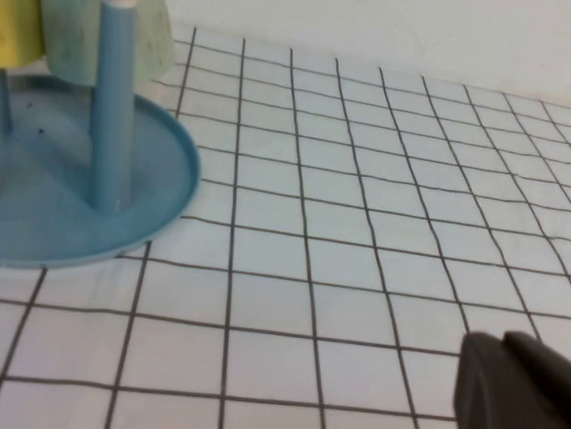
How far is the surface at (153, 273) from the surface at (205, 51)?
Options: 17.0cm | 28.4cm
28.4cm
How far is the surface at (260, 272) from the surface at (419, 131)?
Options: 25.4cm | 51.5cm
25.4cm
How far is the surface at (368, 226) from the surface at (401, 151)?
Options: 17.4cm | 11.7cm
11.7cm
Which of the surface at (260, 272) or the surface at (205, 51) is the shorter distance from the camera?
Options: the surface at (205, 51) | the surface at (260, 272)
the surface at (260, 272)
Hey, which is nearer the camera, the surface at (400, 376) or the surface at (368, 226)?
Options: the surface at (368, 226) | the surface at (400, 376)
the surface at (400, 376)
What depth does the camera see the surface at (153, 273) at?
Options: 101.0cm | 30.0cm | 55.1cm
30.0cm
What is the distance between the camera and the surface at (401, 151)?
Options: 46.7cm | 24.2cm | 6.5cm | 12.6cm
46.7cm
